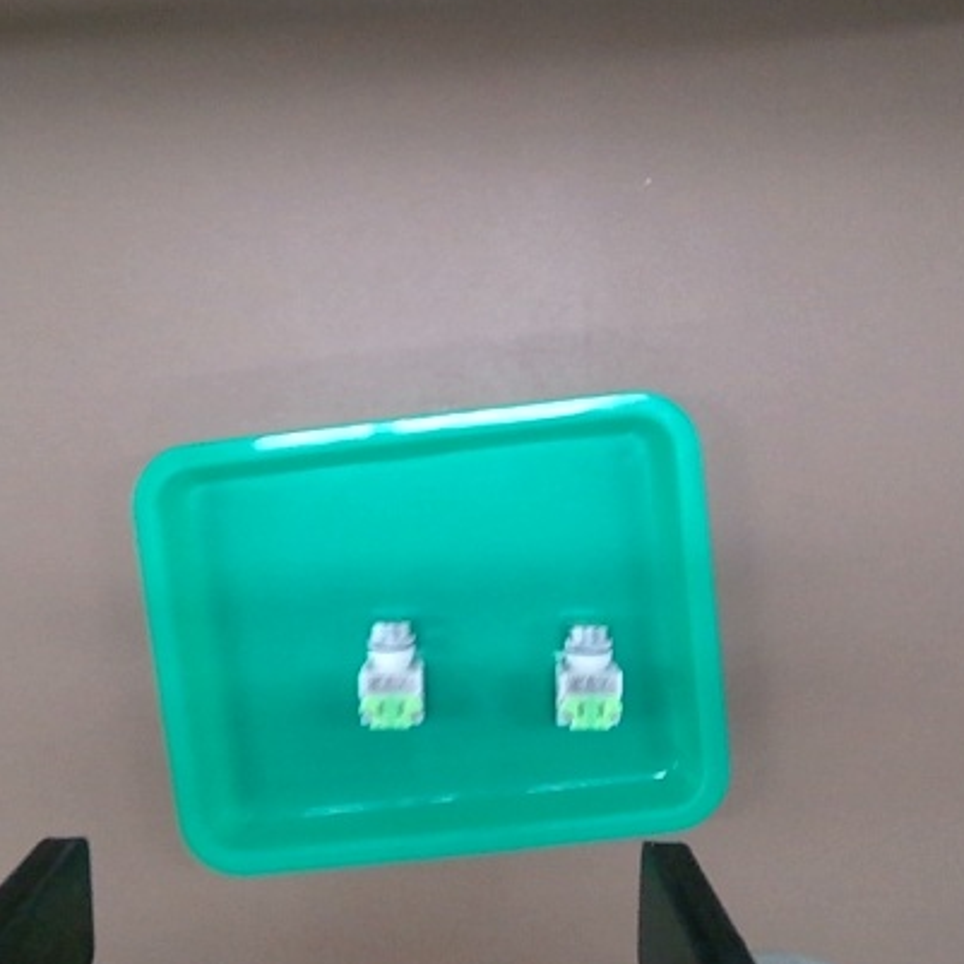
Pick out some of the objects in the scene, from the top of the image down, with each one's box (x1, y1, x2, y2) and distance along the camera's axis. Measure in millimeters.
1. green plastic tray: [135, 394, 728, 873], 579 mm
2. small white connector: [358, 620, 426, 731], 551 mm
3. small white connector: [555, 625, 623, 731], 550 mm

